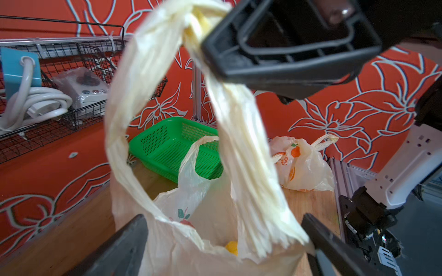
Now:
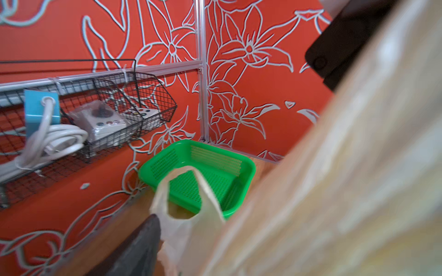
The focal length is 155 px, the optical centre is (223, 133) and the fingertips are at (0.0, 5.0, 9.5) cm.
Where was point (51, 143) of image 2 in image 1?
[34, 106]
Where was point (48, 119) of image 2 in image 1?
[28, 80]
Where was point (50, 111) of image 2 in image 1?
[29, 72]
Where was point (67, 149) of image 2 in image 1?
[51, 113]
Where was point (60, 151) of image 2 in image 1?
[43, 114]
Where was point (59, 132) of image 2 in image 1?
[41, 95]
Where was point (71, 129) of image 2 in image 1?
[53, 93]
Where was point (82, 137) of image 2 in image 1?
[66, 103]
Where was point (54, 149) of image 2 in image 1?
[37, 112]
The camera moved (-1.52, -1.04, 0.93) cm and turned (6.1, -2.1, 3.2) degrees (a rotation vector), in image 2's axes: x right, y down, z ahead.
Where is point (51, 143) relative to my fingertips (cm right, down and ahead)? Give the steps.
Same point in image 1: (34, 106)
Lens distortion: small, but non-square pixels can throw off triangulation
Depth by eye ≈ 20.5 cm
Right of the camera = (x − centre x) × depth ÷ focal length = (51 − 223) × 20.5 ÷ 155 = -22.7 cm
Down from the camera = (y − centre y) × depth ÷ focal length = (143 − 133) × 20.5 ÷ 155 = 1.3 cm
Offset = (right, down, depth) − fingertips = (-22.7, 1.3, 20.5) − (0.0, 5.0, 9.5) = (-22.7, -3.7, 11.0) cm
Would the fingertips close on that exact spot? no
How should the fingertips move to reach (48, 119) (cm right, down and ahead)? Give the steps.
Same point in image 1: (28, 80)
Lens distortion: small
Without the rotation = (28, 80) rotated by (-6.1, 2.1, -3.2) degrees = (45, 110)
Disparity in y = 110 − 119 = -9 px, too small to triangulate
Depth by eye ≈ 19.4 cm
Right of the camera ≈ -22.0 cm
Down from the camera ≈ -1.6 cm
Offset = (right, down, depth) − fingertips = (-22.0, -1.6, 19.4) − (0.0, 5.0, 9.5) = (-22.0, -6.6, 9.9) cm
Would the fingertips close on that exact spot? no
